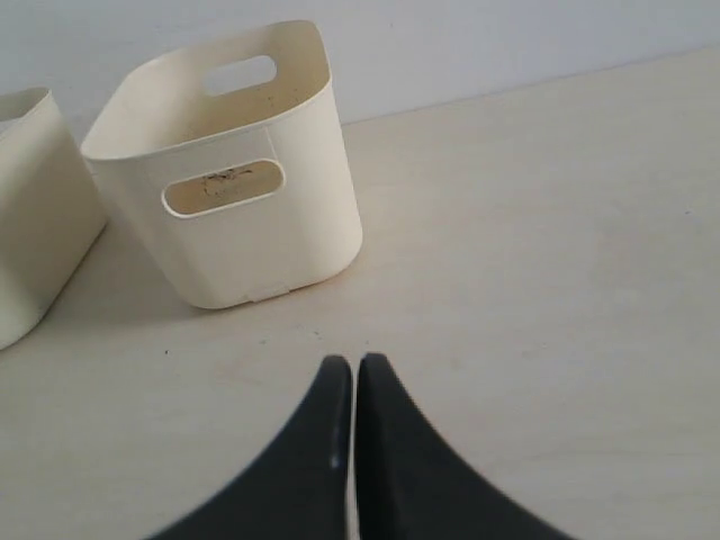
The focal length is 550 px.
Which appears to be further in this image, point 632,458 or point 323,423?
point 632,458

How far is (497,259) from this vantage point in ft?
1.308

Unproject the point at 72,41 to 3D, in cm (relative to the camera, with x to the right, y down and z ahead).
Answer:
(-31.4, -22.4, 61.4)

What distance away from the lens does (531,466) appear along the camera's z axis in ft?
0.887

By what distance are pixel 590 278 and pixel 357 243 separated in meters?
0.168

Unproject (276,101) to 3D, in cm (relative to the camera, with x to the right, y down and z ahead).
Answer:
(-8.3, -14.5, 56.2)

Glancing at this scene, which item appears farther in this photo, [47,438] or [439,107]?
[439,107]

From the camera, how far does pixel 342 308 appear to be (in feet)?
1.294

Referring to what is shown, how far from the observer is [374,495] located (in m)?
0.079

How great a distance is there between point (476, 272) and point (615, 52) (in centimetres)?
36.8

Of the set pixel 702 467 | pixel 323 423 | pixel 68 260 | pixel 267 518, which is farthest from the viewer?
pixel 68 260

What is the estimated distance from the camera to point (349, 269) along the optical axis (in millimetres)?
430

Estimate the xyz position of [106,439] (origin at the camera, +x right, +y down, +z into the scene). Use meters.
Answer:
(-0.158, 0.122, 0.350)

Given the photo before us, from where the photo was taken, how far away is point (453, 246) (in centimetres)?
42.3

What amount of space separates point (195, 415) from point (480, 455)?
0.177 metres

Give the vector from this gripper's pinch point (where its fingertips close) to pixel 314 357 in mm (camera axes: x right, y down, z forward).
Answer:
(-28, 42, 244)

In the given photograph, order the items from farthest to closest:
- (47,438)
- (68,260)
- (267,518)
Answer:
1. (68,260)
2. (47,438)
3. (267,518)

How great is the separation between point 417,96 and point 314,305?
336 mm

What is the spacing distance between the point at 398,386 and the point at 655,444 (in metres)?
0.223

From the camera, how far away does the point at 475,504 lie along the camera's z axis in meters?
0.067

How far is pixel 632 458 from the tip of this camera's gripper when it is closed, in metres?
0.204

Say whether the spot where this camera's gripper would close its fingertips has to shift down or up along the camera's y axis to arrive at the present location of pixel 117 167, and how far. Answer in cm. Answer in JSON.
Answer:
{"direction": "up", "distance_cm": 7.9}

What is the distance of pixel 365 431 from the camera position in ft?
0.310

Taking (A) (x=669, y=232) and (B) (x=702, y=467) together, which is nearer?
(B) (x=702, y=467)

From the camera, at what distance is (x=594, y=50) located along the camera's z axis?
60.4cm

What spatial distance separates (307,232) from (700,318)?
24.5 centimetres

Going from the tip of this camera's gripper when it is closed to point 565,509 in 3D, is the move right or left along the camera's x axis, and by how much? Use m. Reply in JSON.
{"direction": "right", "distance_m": 0.093}
